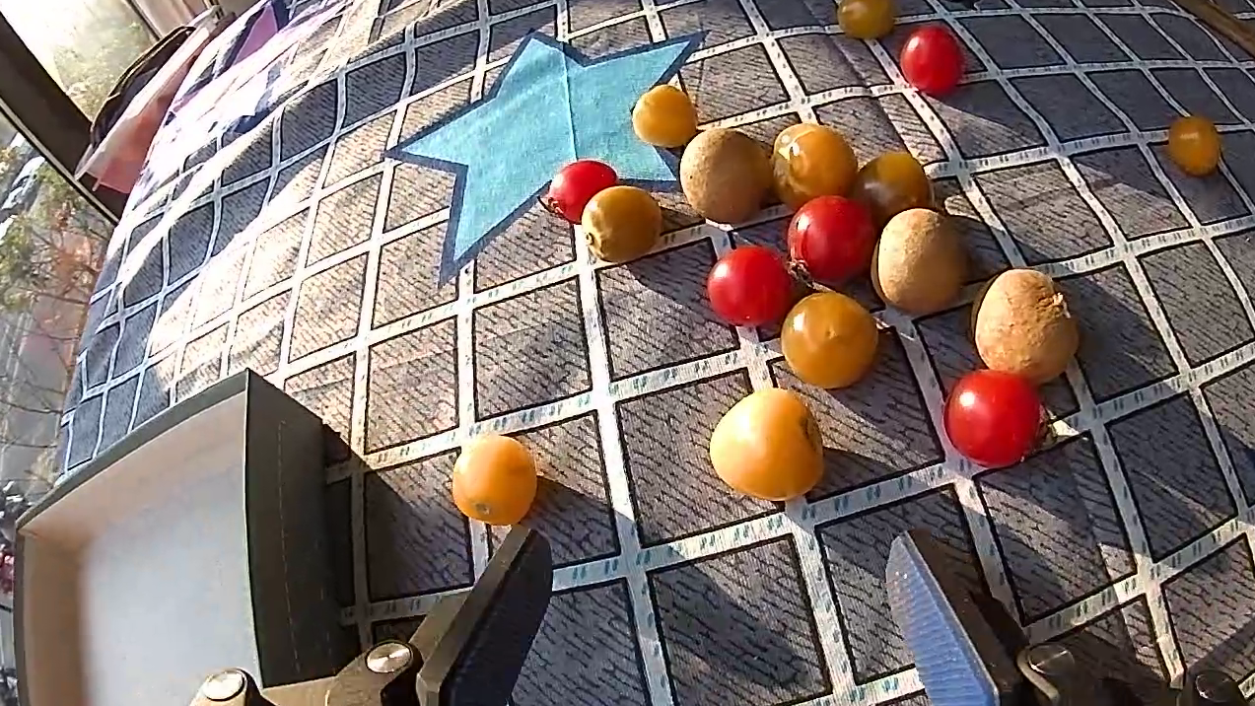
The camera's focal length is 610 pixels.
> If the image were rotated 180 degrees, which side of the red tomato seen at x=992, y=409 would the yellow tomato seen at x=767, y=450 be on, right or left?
right
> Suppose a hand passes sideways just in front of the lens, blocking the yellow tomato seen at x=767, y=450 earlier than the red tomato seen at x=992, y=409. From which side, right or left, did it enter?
left
